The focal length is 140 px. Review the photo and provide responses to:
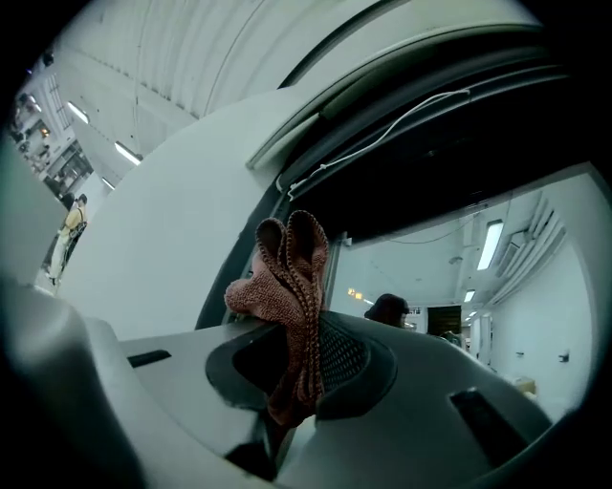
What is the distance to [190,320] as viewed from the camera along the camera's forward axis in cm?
17.3

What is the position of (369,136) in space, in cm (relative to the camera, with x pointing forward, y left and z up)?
(16.5, -8.8, 14.9)

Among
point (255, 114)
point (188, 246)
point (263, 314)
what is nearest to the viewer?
point (263, 314)

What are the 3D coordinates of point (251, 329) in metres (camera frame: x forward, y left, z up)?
(0.070, 0.030, -0.048)

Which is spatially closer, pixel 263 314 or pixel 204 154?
pixel 263 314

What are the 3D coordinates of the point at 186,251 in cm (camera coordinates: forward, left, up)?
(19.2, 19.1, -1.4)

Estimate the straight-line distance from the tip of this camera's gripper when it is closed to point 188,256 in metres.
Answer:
0.203

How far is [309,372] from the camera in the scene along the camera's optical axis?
3.26 inches

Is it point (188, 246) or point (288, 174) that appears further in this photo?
point (288, 174)

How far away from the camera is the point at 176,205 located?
0.189m

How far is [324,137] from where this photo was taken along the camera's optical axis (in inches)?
8.78

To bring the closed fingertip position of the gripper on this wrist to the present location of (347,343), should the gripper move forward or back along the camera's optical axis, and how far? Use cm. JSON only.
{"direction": "back", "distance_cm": 4.0}

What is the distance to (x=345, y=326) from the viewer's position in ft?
0.245

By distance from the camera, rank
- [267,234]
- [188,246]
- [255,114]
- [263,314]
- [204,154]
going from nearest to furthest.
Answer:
[263,314]
[267,234]
[188,246]
[204,154]
[255,114]

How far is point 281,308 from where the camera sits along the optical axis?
0.284ft

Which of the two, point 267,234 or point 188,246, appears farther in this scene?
point 188,246

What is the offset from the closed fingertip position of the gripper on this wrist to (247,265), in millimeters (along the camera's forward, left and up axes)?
(128, 94, 15)

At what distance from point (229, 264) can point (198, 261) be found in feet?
0.168

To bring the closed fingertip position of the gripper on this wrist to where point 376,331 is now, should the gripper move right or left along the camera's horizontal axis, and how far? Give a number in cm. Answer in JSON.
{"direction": "right", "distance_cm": 4.4}

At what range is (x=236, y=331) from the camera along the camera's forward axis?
0.064 m

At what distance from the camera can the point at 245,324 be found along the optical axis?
2.98 inches

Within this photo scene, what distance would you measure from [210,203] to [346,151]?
25.0cm

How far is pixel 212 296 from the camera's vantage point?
0.661ft

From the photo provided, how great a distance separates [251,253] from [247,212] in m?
0.091

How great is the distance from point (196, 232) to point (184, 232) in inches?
0.81

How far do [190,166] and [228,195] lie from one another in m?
0.093

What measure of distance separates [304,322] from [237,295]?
4.8 cm
